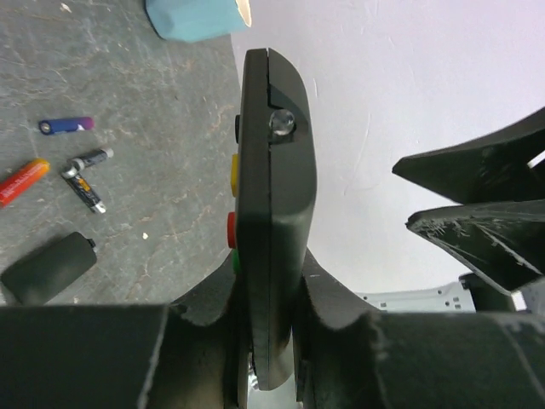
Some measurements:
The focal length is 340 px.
So how far away from us is the spot at (13, 192) in this picture? Answer: 19.2 cm
I want to know how far the spot at (233, 283) is from the camera. Answer: 8.9 cm
Let me know the depth of the spot at (120, 374). Answer: 2.9 cm
Estimate the distance between the camera and the spot at (43, 268). Answer: 20.5 cm
Say the depth of the spot at (2, 101). Answer: 20.4 cm
How far is the spot at (249, 239) from where the picture was taken? Answer: 6.0 cm
